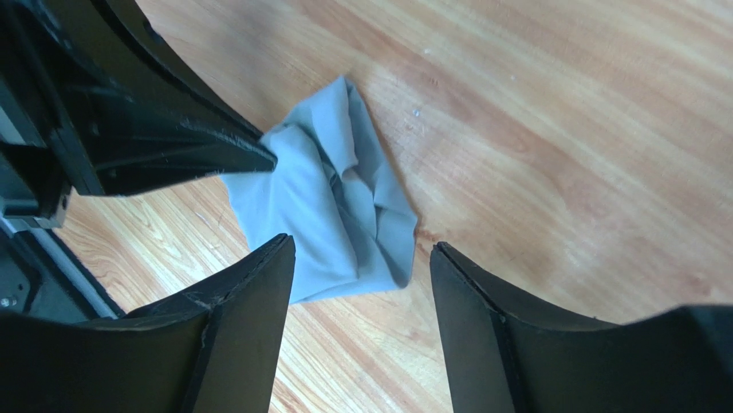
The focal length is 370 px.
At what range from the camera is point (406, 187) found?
7.20 inches

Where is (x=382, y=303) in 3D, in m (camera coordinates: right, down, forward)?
(0.011, 0.052, 0.197)

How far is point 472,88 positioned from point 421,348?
0.131m

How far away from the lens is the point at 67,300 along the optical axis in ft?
1.028

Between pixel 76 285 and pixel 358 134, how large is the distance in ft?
0.981

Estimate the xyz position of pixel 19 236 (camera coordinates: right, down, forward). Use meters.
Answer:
(-0.310, 0.028, 0.330)

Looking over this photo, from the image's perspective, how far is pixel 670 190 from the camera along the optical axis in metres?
0.141

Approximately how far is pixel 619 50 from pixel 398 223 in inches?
4.52

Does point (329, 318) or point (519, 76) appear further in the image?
point (329, 318)

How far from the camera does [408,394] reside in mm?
199

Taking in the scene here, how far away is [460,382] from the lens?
10.3 centimetres

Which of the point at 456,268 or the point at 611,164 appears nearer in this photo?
the point at 456,268

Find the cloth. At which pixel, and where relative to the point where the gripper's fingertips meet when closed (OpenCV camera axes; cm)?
[327,215], offset (-1.6, -1.2, 3.4)

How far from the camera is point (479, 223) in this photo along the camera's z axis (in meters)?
0.171

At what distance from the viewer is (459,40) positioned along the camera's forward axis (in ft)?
0.537

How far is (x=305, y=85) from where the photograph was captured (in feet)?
0.648

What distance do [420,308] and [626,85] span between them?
132 millimetres

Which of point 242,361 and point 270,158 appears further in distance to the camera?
point 270,158
